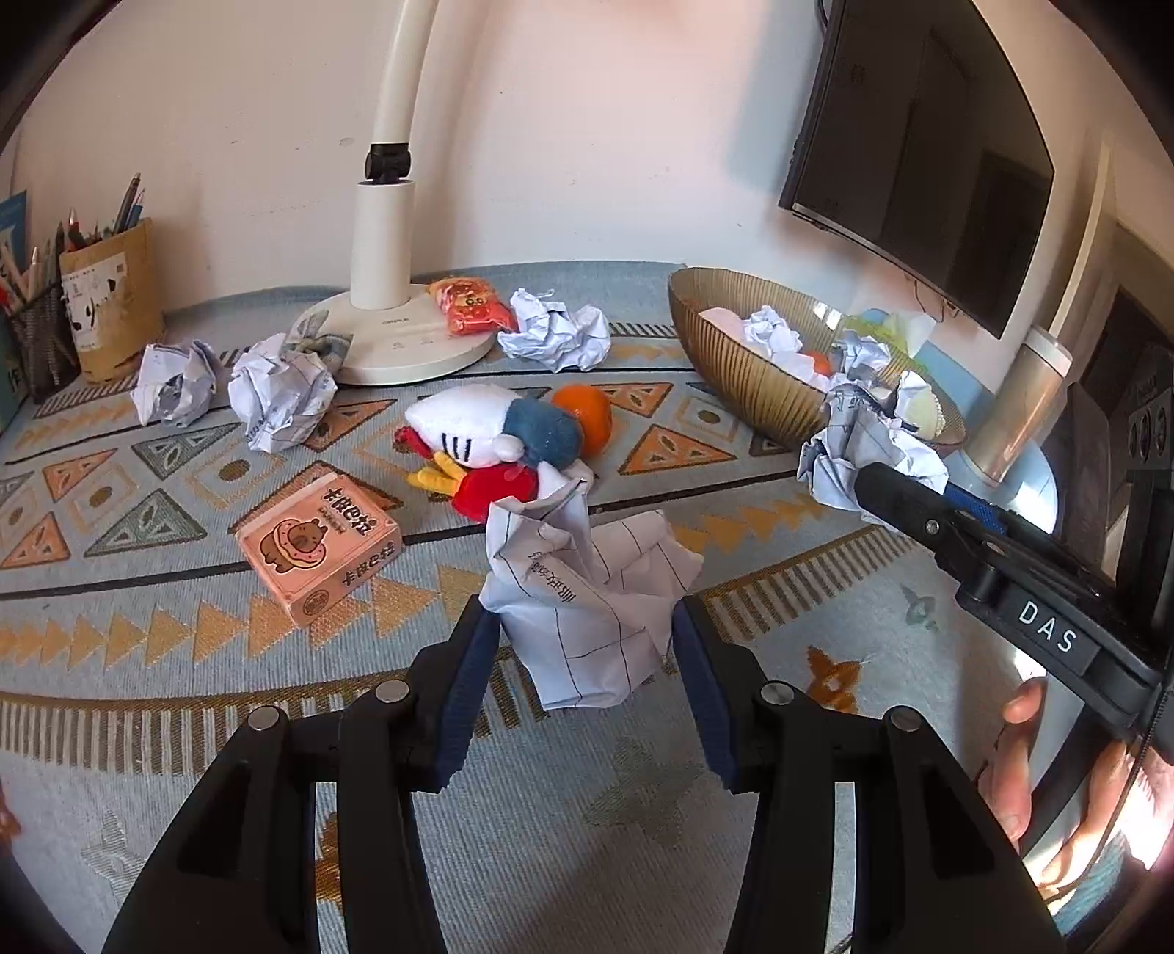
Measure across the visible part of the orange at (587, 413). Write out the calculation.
Real size ~ 3.7 cm
Endpoints: (569, 384), (606, 445)
Size in the image = sqrt((606 - 569)**2 + (445 - 384)**2) = 71 px
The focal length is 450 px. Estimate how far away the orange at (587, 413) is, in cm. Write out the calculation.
Depth = focal length * real size / size in the image = 450 * 3.7 / 71 = 23.5 cm
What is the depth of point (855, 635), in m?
0.189
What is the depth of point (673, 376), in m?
0.346
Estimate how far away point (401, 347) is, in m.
0.267
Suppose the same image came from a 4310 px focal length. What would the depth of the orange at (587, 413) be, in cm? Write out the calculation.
Depth = focal length * real size / size in the image = 4310 * 3.7 / 71 = 224.6 cm
